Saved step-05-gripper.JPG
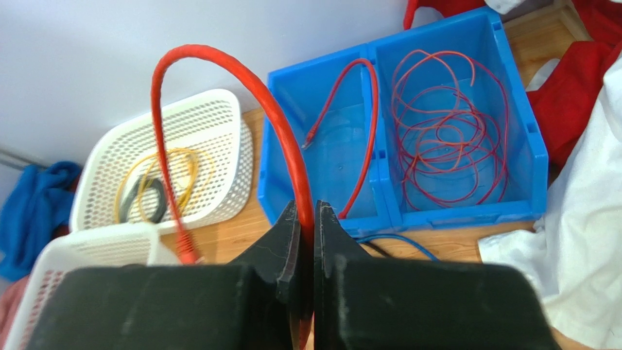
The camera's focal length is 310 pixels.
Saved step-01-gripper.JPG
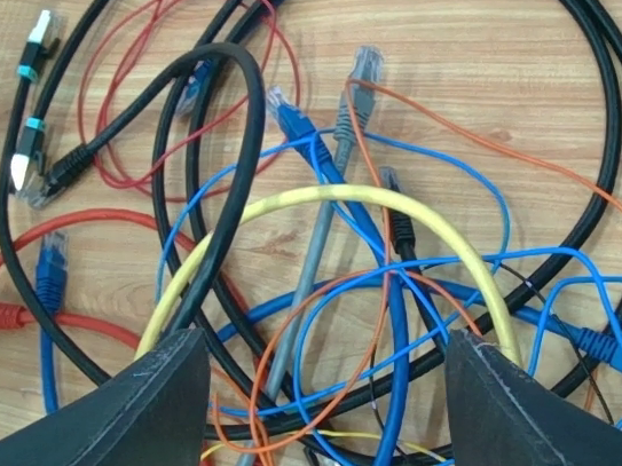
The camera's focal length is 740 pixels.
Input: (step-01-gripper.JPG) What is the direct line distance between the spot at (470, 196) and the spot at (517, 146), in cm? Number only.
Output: 3.0
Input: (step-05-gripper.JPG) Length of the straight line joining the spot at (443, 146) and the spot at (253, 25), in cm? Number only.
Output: 32.2
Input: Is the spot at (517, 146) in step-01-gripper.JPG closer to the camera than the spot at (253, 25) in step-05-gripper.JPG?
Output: yep
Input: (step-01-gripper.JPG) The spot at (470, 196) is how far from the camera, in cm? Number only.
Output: 32.0
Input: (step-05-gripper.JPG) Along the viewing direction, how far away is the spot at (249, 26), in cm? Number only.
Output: 45.6
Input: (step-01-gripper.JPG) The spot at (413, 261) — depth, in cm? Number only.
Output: 27.9
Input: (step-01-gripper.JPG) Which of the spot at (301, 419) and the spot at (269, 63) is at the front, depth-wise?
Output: spot at (301, 419)
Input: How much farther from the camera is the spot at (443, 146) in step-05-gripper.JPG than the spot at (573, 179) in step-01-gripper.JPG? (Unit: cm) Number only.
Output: 12.4
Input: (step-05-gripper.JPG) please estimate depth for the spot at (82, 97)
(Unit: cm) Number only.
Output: 55.5
